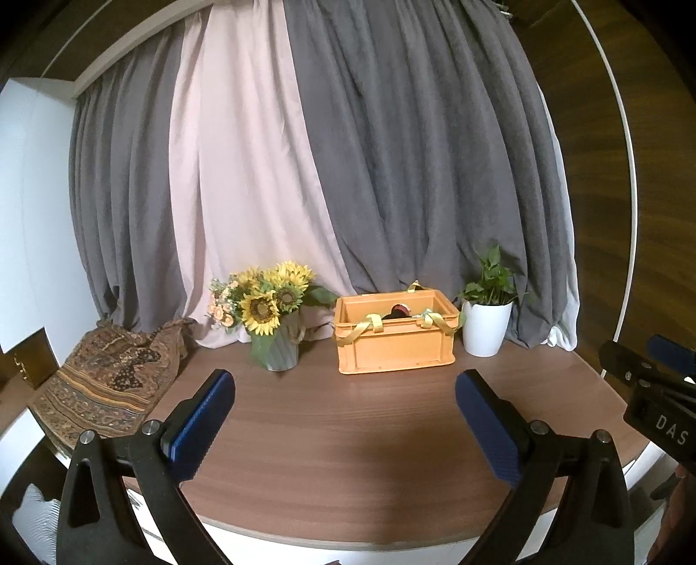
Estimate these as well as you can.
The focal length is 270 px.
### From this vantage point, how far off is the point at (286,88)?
Roughly 23.0 inches

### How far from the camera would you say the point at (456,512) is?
Roughly 10.4 inches

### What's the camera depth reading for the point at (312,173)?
Roughly 27.4 inches

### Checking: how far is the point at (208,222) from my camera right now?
Roughly 26.9 inches

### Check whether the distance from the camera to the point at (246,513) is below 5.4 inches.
No

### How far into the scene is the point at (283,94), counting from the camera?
Roughly 23.1 inches

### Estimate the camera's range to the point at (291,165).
Roughly 24.7 inches

